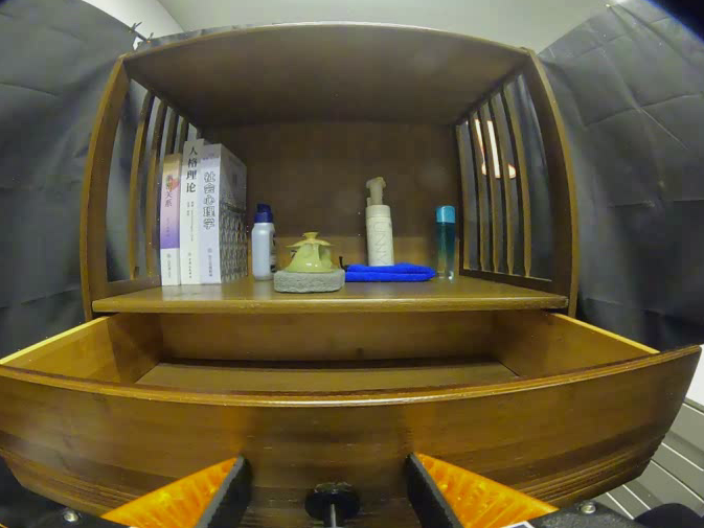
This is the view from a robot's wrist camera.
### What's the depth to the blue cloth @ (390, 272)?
The blue cloth @ (390, 272) sits about 50.6 centimetres away.

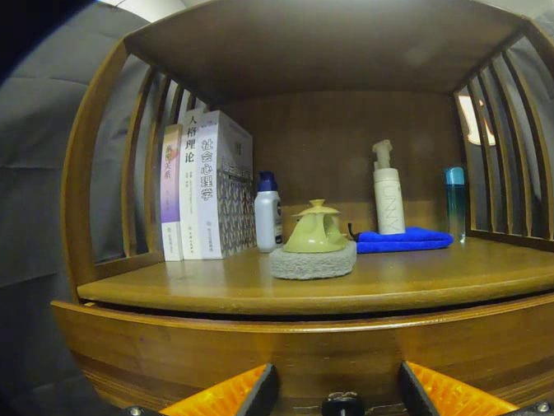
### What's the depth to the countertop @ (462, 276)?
The countertop @ (462, 276) sits about 16.1 centimetres away.

